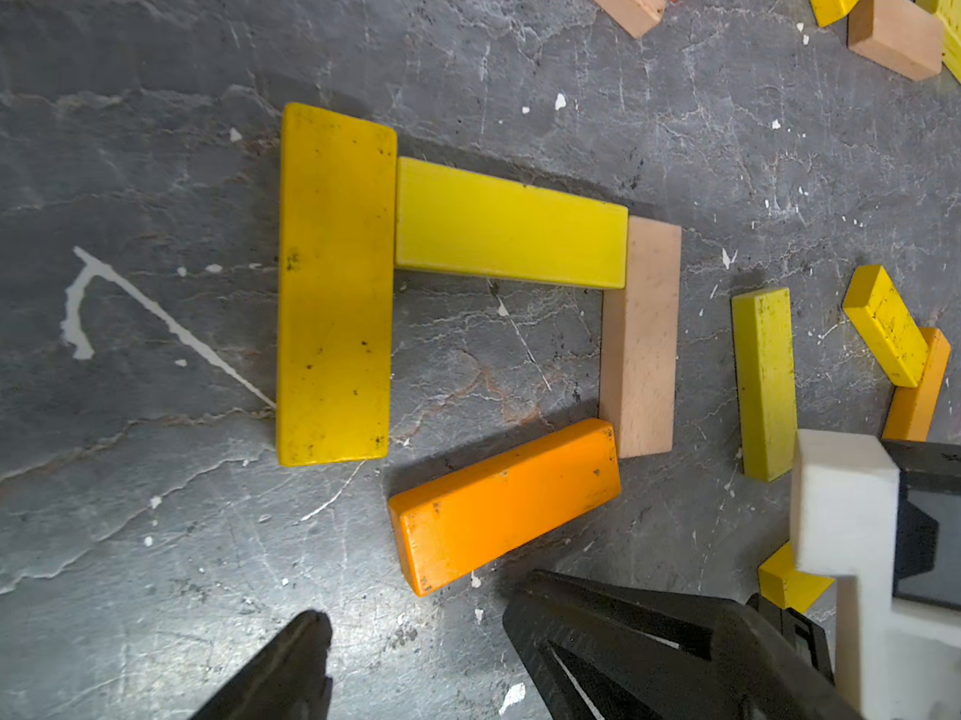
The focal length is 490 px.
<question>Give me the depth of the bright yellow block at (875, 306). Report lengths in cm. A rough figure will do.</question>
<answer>29cm</answer>
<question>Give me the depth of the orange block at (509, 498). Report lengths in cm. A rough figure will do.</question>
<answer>17cm</answer>
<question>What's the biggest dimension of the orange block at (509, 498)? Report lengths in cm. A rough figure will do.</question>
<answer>9cm</answer>
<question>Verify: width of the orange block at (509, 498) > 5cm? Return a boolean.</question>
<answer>false</answer>
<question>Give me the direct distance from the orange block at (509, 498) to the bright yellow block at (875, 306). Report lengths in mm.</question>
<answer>257mm</answer>
